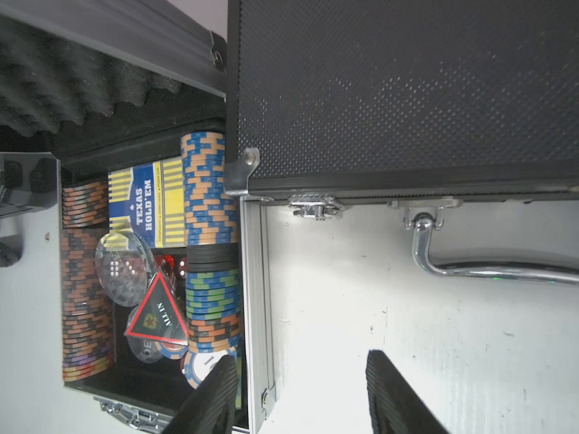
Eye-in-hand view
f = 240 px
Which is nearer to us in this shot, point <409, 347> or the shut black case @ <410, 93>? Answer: shut black case @ <410, 93>
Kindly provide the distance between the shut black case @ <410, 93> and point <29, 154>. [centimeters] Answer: 33.9
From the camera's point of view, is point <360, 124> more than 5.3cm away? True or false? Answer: True.
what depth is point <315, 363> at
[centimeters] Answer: 17.0
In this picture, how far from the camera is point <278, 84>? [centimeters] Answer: 12.0
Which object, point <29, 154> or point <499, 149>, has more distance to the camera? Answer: point <29, 154>
